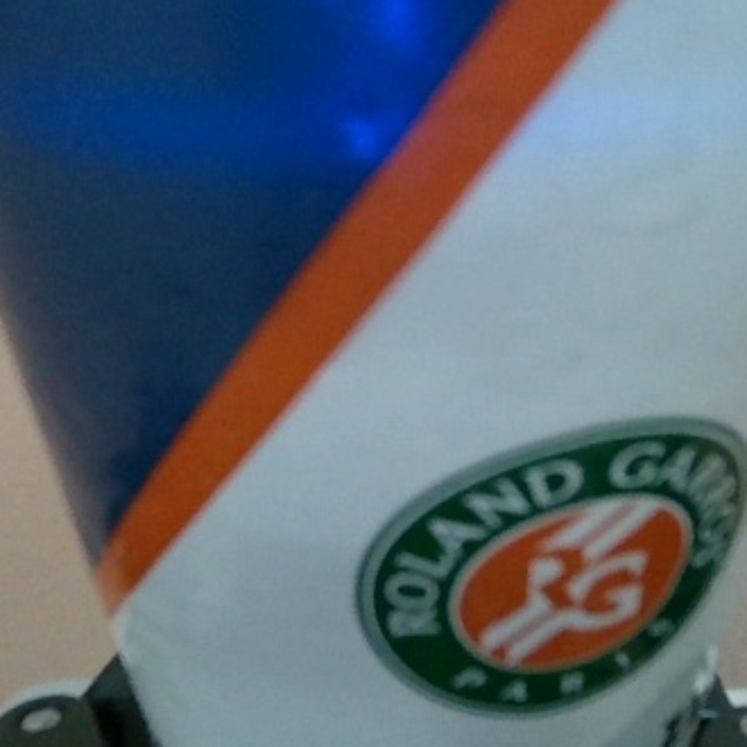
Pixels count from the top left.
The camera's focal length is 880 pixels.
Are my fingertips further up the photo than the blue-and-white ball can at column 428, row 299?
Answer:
no
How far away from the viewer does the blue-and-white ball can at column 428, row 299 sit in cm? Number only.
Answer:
6.2
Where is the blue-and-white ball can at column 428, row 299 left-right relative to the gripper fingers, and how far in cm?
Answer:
right: 0.7
